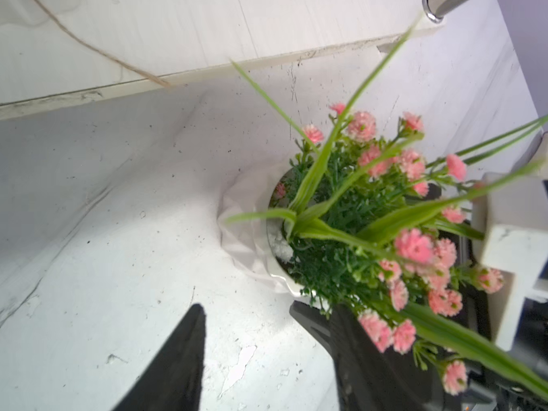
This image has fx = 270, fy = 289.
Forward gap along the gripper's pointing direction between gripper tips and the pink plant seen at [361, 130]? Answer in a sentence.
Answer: In the gripper's forward direction, the gap from the tips to the pink plant seen at [361, 130] measures 46 millimeters.
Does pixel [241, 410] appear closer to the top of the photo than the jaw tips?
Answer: No.
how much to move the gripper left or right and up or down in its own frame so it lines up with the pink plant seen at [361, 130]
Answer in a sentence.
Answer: To center the pink plant seen at [361, 130] on the tool axis, the gripper moves 37 millimeters right and 49 millimeters up.
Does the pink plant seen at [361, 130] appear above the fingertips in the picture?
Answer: Yes.
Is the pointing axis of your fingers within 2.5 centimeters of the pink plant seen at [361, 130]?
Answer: no
